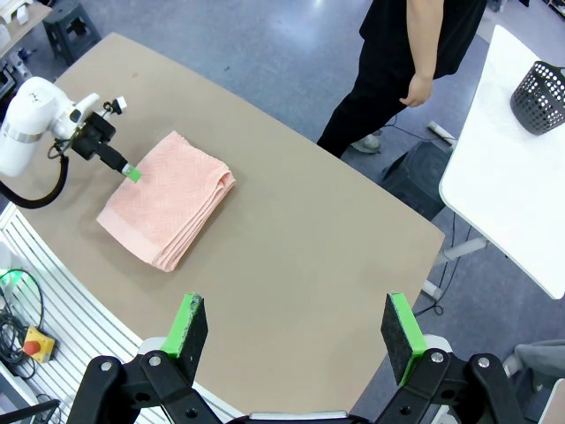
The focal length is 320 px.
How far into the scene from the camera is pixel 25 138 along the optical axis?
1.357ft

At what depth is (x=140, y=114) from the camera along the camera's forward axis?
746 mm

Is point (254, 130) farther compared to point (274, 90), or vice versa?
point (274, 90)

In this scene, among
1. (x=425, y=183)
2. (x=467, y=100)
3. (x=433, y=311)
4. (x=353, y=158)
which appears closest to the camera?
(x=425, y=183)

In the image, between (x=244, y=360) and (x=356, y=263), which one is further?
(x=356, y=263)

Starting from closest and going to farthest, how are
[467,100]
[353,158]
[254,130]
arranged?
[254,130] < [353,158] < [467,100]

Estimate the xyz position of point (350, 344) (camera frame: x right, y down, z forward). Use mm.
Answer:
(141, 271, 632)

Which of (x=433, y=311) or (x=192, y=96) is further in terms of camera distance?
(x=433, y=311)

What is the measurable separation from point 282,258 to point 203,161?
0.870 ft

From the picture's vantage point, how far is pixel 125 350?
69.8 cm

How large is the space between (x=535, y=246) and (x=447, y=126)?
1.553m

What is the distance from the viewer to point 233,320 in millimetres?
624

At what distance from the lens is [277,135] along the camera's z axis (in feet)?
2.509

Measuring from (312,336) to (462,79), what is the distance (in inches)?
100.43

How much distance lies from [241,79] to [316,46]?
24.94 inches

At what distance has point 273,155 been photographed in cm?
74.7

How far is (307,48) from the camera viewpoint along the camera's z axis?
2.045m

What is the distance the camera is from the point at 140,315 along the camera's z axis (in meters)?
0.603

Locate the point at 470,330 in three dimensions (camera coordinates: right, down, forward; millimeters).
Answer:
(1077, 653, 1534)

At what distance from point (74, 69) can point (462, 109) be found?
2.454m

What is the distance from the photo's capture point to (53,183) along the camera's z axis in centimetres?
66.5

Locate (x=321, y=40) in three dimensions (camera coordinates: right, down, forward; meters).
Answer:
(0.280, -1.304, 2.094)

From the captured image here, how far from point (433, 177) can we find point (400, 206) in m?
0.725
